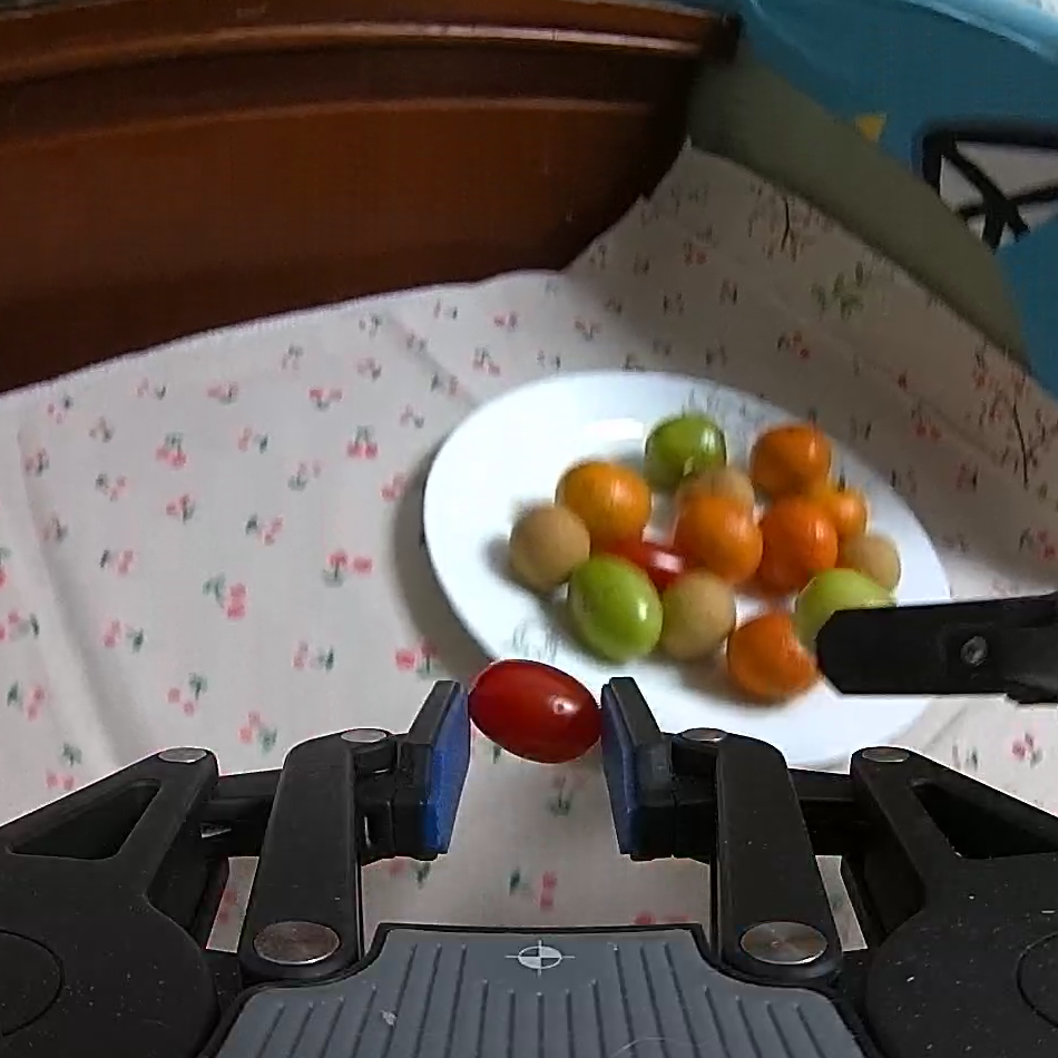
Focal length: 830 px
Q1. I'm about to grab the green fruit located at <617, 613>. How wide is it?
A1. 2.7 cm

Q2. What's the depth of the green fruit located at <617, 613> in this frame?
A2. 25.0 cm

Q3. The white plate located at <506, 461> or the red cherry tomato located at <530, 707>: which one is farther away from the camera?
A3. the white plate

